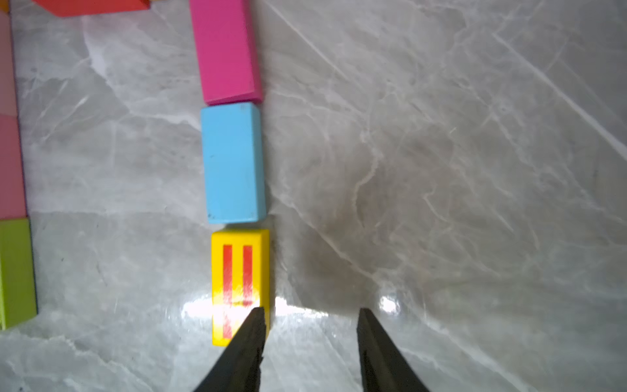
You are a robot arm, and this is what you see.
64mm forward along the gripper axis — would that still leave it short of the blue block seen at (233,162)?
=> no
In the camera on the hand, the blue block seen at (233,162) is how much up or down from the gripper center line? Tell me briefly.
=> A correction of 51mm up.
Based on this wrist cam shot, is the yellow red-striped block seen at (238,282) left of where the TCP is now?
=> yes
lateral delta fingertips to the blue block seen at (233,162)
Tell me briefly.
=> 42mm to the left.
